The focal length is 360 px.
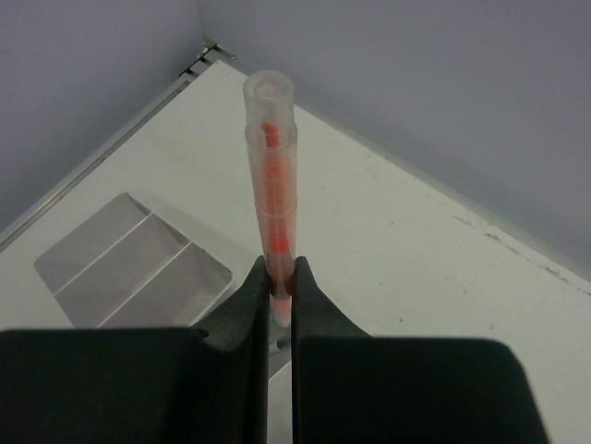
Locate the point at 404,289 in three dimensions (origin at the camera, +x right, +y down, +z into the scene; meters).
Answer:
(0.109, 0.068, 0.381)

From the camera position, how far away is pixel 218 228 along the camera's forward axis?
387mm

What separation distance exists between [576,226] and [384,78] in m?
0.272

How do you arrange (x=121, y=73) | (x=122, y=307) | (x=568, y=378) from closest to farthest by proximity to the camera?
(x=122, y=307) → (x=568, y=378) → (x=121, y=73)

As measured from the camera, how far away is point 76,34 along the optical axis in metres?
0.353

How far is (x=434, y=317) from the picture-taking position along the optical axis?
37.2 cm

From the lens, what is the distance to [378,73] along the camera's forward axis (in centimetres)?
39.8

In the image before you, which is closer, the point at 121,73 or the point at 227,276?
the point at 227,276

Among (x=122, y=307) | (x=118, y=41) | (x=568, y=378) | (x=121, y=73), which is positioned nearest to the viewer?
(x=122, y=307)

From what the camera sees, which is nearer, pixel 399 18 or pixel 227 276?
pixel 227 276

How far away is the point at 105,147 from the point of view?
1.408 ft

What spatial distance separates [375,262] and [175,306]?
0.207m

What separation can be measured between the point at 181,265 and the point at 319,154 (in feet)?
0.775

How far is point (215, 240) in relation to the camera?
0.381 meters

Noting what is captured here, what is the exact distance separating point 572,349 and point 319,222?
0.975ft

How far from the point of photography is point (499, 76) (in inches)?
12.86

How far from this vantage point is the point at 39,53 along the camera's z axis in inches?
13.10

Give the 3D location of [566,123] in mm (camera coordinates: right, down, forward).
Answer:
(242, -92, 325)

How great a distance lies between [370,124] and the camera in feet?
1.519

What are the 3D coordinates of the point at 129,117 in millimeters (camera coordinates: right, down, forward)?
(-226, -141, 472)

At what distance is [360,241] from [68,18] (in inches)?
14.32

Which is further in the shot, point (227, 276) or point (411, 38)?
point (411, 38)

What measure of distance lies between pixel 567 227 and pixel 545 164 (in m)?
0.094
